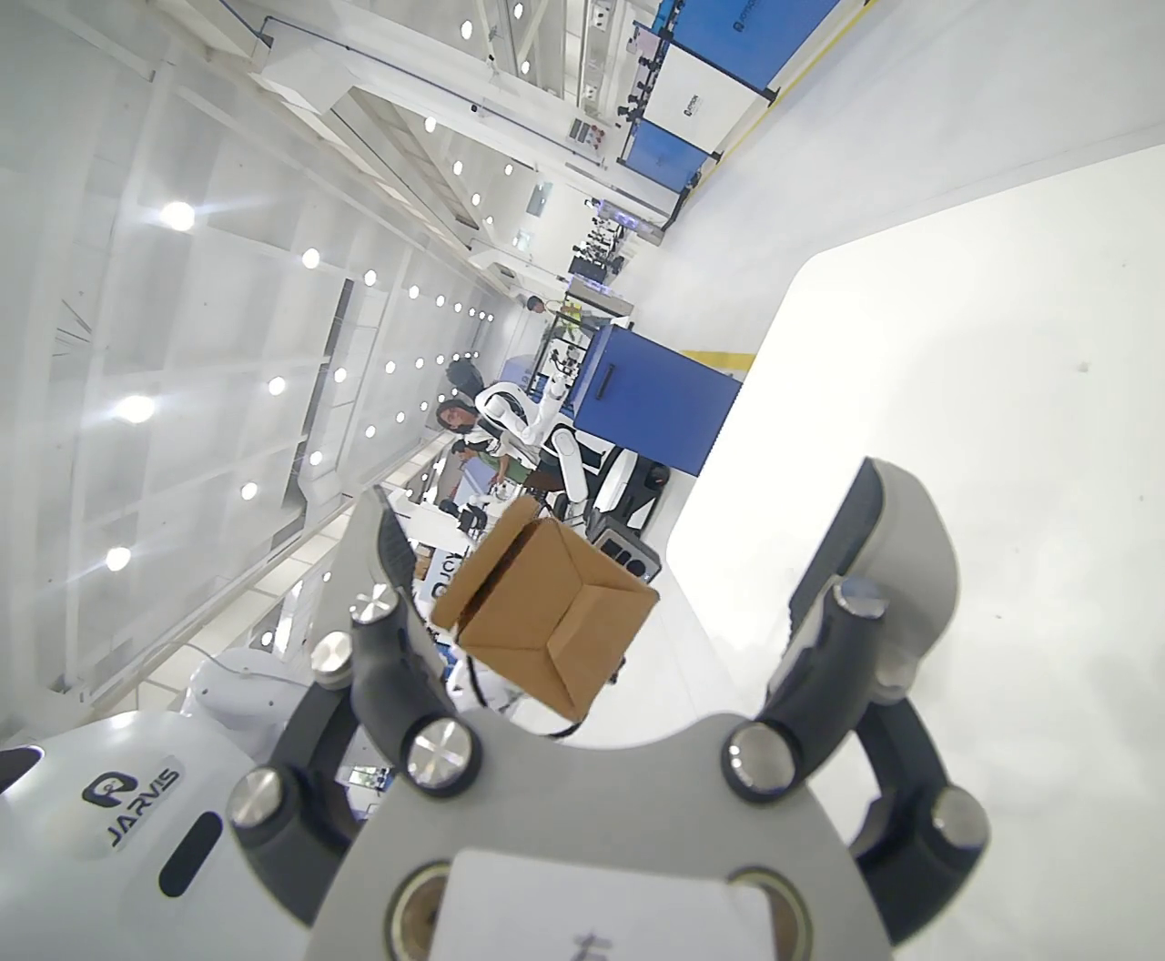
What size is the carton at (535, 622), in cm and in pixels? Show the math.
Actual size ≈ 8.5 cm
Endpoints: (498, 674), (592, 545)
Size in the image = √((592 - 498)² + (674 - 545)²) = 160 px
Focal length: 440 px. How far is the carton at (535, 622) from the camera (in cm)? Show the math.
Depth = focal length · actual size / size in the image = 440 · 8.5 / 160 = 23.4 cm
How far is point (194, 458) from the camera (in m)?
4.122
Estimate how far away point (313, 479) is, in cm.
586.6
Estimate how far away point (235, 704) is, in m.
0.471
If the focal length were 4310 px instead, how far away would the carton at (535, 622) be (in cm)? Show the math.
Depth = focal length · actual size / size in the image = 4310 · 8.5 / 160 = 229.0 cm
